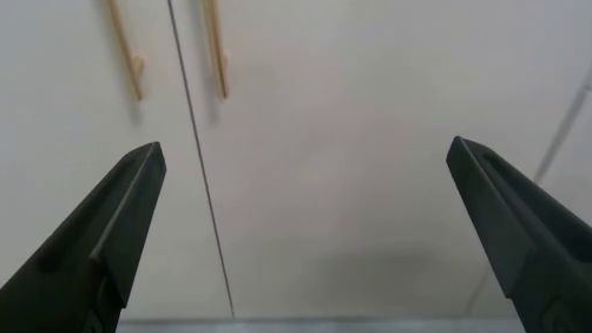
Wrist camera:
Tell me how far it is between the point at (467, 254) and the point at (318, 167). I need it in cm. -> About 28.5 cm.
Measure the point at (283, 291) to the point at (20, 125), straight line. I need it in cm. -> About 42.0 cm.
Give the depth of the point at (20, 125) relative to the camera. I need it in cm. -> About 36.5 cm.
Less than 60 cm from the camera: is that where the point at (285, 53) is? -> Yes.
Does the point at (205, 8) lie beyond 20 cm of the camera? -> Yes.
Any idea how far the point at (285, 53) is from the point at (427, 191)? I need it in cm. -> About 24.6 cm.
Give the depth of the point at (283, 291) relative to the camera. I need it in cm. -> About 60.4 cm.
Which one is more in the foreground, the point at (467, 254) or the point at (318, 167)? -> The point at (318, 167).
